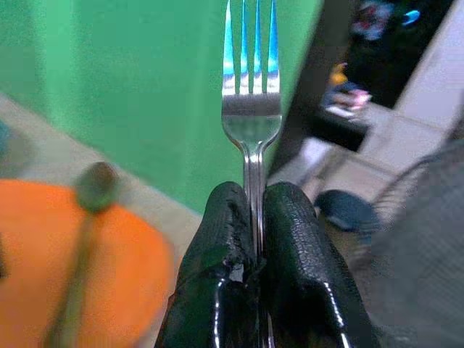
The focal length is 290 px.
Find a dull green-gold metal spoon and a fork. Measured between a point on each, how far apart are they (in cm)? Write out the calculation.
Dull green-gold metal spoon: pixel (97, 185), depth ≈ 31.0 cm
Fork: pixel (251, 115), depth ≈ 11.5 cm
Difference in the image plane ≈ 15.5 cm
Depth difference = 31.0 - 11.5 = 19.5 cm
Total distance = √(difference in the image plane² + depth difference²) = √(15.5² + 19.5²) = 24.9 cm
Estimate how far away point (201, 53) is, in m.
0.24
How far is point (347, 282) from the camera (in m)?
0.06
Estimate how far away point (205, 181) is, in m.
0.29
